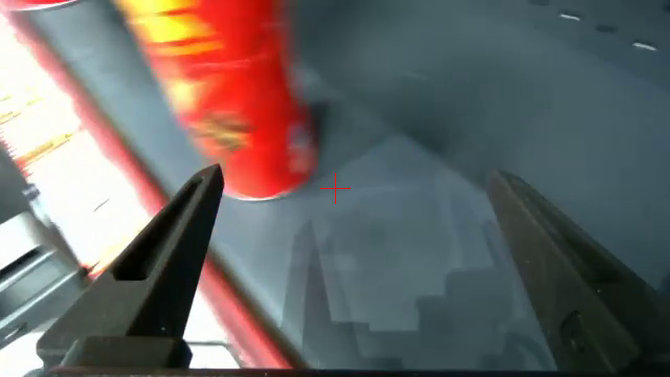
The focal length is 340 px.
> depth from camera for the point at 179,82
Roughly 13.4 centimeters.
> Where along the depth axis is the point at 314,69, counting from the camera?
25.9 centimeters, roughly.
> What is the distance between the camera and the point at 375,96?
It's roughly 24.2 centimeters from the lens.
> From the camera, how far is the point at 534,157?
21.1 centimeters, roughly.
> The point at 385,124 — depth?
About 22.8 centimeters from the camera.
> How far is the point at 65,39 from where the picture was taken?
29.6 centimeters.
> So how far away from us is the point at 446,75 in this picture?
Maybe 24.8 centimeters.
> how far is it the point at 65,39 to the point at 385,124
Just about 29.1 centimeters.
